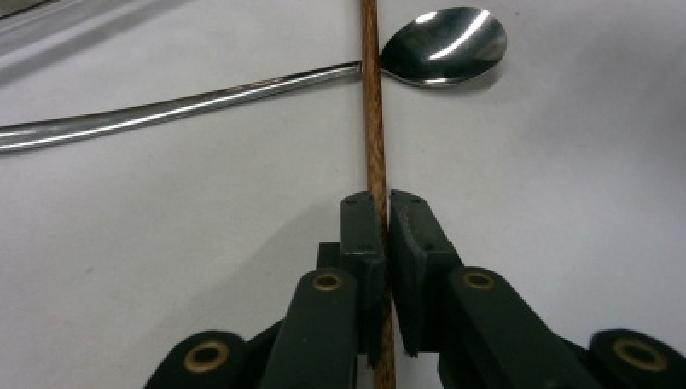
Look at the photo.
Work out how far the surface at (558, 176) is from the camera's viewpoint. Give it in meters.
0.135 meters.
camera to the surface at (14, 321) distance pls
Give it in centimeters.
Its depth is about 9.5 centimeters.
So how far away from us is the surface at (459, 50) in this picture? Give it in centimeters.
Estimated at 14.0 centimeters.
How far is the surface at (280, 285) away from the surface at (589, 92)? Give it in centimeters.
Just about 15.2 centimeters.
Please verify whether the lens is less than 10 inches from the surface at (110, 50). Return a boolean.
true
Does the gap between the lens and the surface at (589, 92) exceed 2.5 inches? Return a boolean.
true
